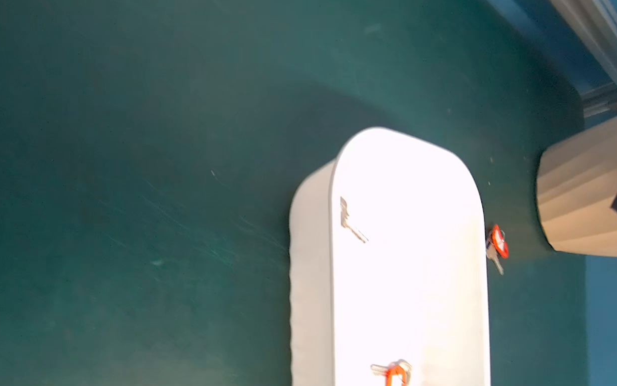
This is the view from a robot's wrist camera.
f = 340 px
1. ok so the spot at pixel 475,0 and the spot at pixel 594,100, which one is further away from the camera in this shot
Tell me briefly.
Farther: the spot at pixel 594,100
2. ok so the spot at pixel 594,158 and the spot at pixel 201,331, which one is further away from the camera in this shot
Tell me briefly.
Farther: the spot at pixel 594,158
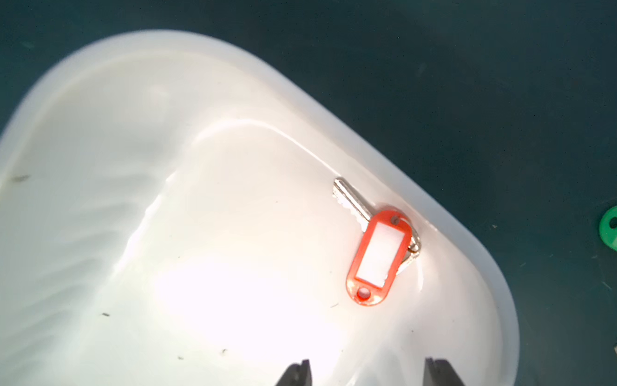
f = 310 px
3. ok so the spot at pixel 46,322 and the spot at pixel 530,84, which one is further away from the camera in this shot
Tell me briefly.
Farther: the spot at pixel 46,322
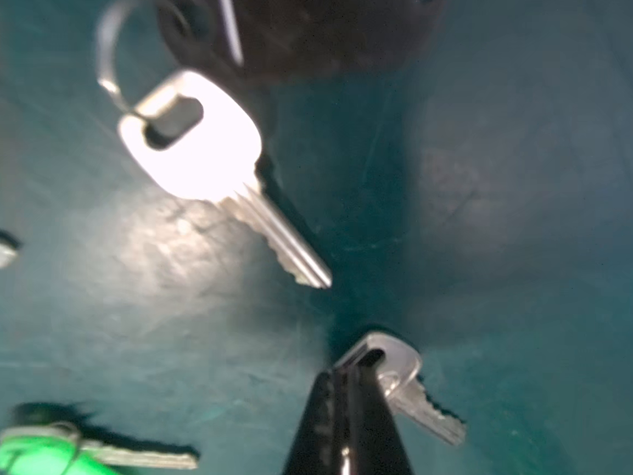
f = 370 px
4. ok so the spot at pixel 392,113 and the spot at pixel 598,350, which one is further away from the camera in this shot
Tell me briefly.
Farther: the spot at pixel 598,350
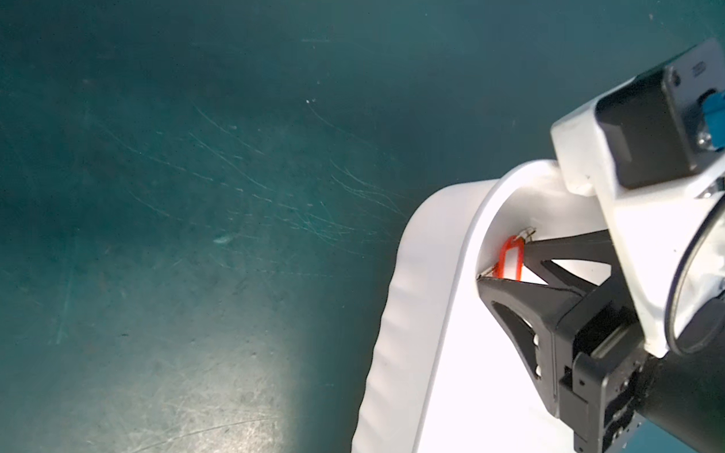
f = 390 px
5. ok so the spot at pixel 157,221 and the orange-tagged key at 510,259, which one is further away from the camera in this shot
Tell me briefly.
Farther: the orange-tagged key at 510,259
